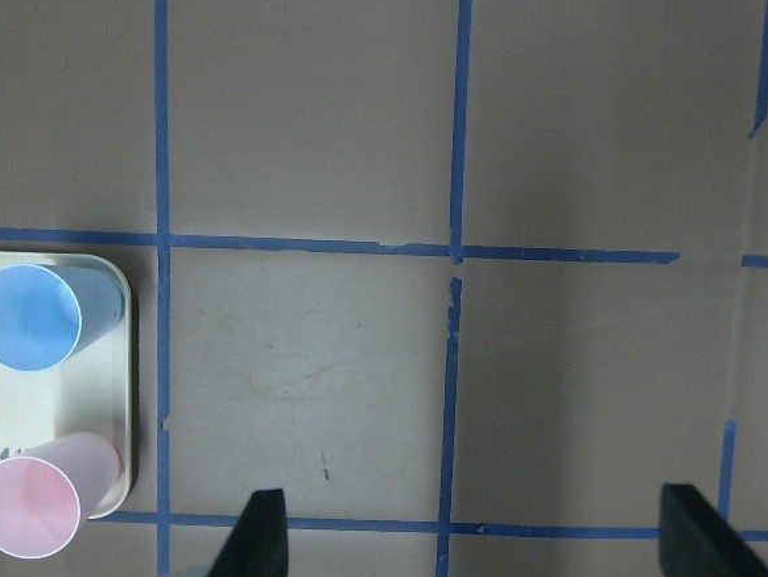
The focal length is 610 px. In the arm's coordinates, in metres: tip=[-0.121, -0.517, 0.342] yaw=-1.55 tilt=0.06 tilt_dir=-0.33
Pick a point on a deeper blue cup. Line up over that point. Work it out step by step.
Deeper blue cup: at (34, 316)
Going straight down, the gripper lands at: (432, 323)
Error right in the image ≈ -0.311 m
Error up in the image ≈ 0.018 m
Image right, in the arm's axes = (cos(yaw), sin(yaw)) = (cos(-1.55), sin(-1.55)) = (0.021, -1.000)
Image up, in the arm's axes = (-sin(yaw), cos(yaw)) = (1.000, 0.021)
Move = error right · image right + error up · image up = -0.311 · (0.021, -1.000) + 0.018 · (1.000, 0.021) = (0.011, 0.311) m
Goal = tip + move = (-0.121, -0.517) + (0.011, 0.311) = (-0.110, -0.206) m
Length of the move = √(0.011² + 0.311²) = 0.311 m
Lined up before moving (within 0.02 m)? 0.311 ≥ 0.02, so no
